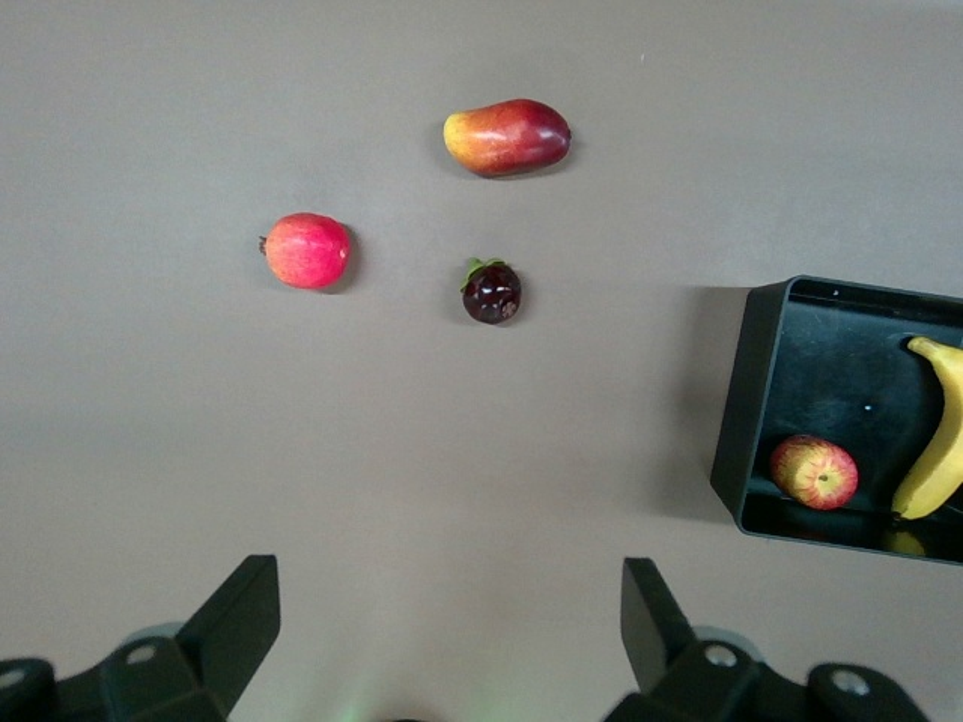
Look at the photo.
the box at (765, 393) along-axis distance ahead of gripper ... 35.8 cm.
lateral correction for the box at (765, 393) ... Right by 25.9 cm.
